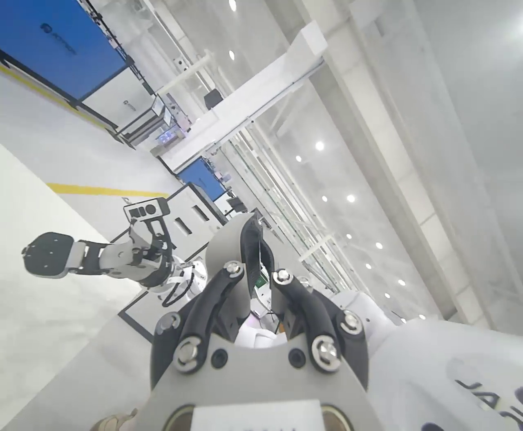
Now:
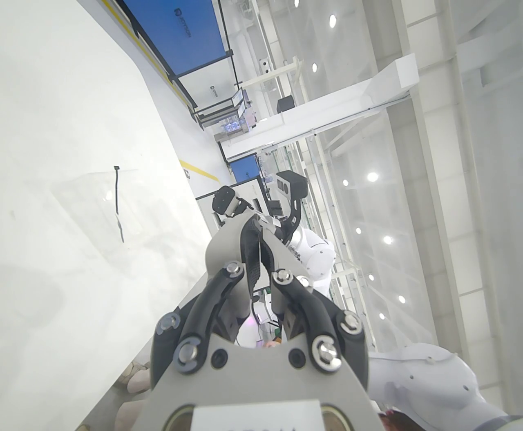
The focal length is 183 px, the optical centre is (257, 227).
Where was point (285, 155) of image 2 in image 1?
[233, 149]
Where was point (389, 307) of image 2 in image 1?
[371, 256]
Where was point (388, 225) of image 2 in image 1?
[346, 185]
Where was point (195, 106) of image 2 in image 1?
[115, 126]
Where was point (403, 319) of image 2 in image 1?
[384, 264]
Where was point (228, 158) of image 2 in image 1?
[174, 170]
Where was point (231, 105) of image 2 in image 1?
[154, 115]
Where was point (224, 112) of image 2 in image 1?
[150, 124]
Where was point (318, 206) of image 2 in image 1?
[281, 188]
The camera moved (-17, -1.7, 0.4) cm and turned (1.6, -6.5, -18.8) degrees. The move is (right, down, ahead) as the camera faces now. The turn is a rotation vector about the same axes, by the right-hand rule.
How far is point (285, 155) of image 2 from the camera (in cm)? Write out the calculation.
Match in image 1: (233, 149)
Lens distortion: small
Corrected for the turn = (233, 149) rotated by (-1.6, 6.5, 18.8) degrees = (279, 155)
Parallax in x = 279 − 285 = -6 px, too small to triangulate
Depth ≈ 498.9 cm
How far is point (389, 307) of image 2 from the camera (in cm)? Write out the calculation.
Match in image 1: (371, 256)
Lens distortion: small
Corrected for the turn = (371, 256) rotated by (-1.6, 6.5, 18.8) degrees = (385, 306)
Parallax in x = 385 − 389 = -4 px, too small to triangulate
Depth ≈ 446.3 cm
